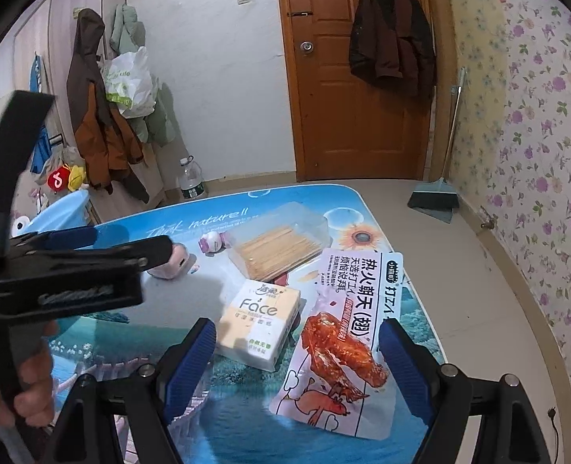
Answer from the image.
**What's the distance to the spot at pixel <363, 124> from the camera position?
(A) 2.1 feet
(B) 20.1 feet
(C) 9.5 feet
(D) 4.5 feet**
D

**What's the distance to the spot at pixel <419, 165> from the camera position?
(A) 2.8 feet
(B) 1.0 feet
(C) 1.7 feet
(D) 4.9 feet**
D

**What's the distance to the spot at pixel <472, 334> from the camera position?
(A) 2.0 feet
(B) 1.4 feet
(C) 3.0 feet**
A

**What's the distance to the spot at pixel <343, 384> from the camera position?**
0.4 feet

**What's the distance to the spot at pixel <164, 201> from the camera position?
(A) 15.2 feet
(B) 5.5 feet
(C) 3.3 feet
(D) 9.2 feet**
B

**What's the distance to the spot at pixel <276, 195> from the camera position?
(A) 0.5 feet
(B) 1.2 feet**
B

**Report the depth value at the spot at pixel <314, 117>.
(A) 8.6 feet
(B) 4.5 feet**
B

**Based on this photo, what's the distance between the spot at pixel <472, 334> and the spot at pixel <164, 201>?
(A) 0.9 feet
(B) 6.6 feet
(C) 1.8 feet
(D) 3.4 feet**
B

